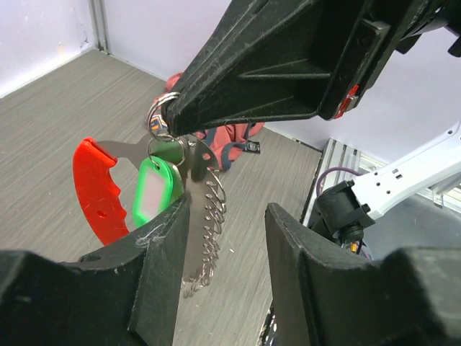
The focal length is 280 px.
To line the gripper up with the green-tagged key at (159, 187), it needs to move 34 mm left.
